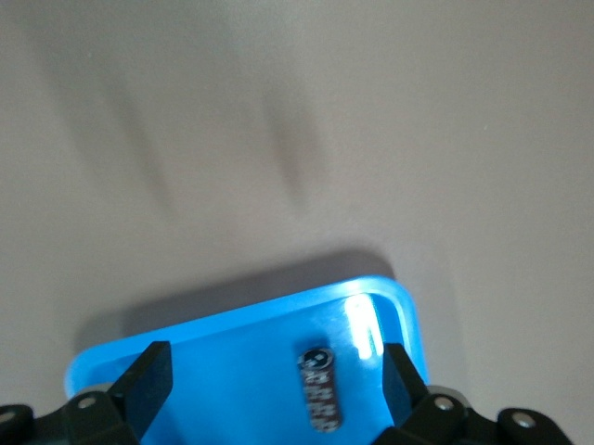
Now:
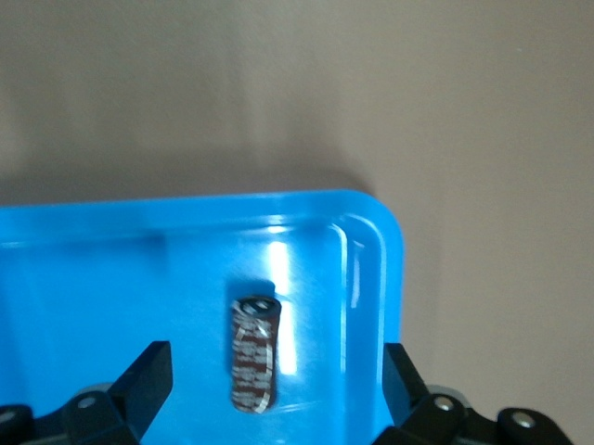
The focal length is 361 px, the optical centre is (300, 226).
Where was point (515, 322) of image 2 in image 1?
[535, 337]
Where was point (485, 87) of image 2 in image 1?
[467, 166]
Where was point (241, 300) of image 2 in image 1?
[305, 355]
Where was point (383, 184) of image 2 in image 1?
[396, 254]
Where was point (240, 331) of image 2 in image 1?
[307, 379]
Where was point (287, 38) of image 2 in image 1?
[304, 171]
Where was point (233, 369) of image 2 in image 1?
[307, 405]
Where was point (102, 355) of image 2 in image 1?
[218, 401]
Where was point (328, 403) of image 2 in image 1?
[384, 417]
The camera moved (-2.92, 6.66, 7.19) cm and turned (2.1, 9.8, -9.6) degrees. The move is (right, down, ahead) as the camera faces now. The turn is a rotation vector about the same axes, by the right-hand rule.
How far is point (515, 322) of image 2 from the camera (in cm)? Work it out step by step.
Same point in image 1: (535, 337)
Lens distortion: small
Without the rotation = (535, 337) rotated by (-2.1, -9.8, 9.6) degrees = (437, 372)
Shift in x = 437 − 515 = -78 px
Pixels from centre = 437 − 300 = 137 px
Depth = (focal length × move right − pixels from centre × move ahead) ÷ shift = (361 × (-2.92) − 137 × 7.19) ÷ (-78) = (-1054.12 − 985.03) ÷ (-78) = -2039.15 ÷ (-78) = 26.1 cm
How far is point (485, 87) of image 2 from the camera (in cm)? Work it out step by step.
Same point in image 1: (467, 166)
Lens distortion: small
Without the rotation = (467, 166) rotated by (-2.1, -9.8, 9.6) degrees = (403, 205)
Shift in y = 205 − 87 = 118 px
Pixels from centre = 205 − 226 = -21 px
Depth = (focal length × move down − pixels from centre × move ahead) ÷ shift = (361 × 6.66 − (-21) × 7.19) ÷ 118 = (2404.26 − (-150.99)) ÷ 118 = 2555.25 ÷ 118 = 21.7 cm
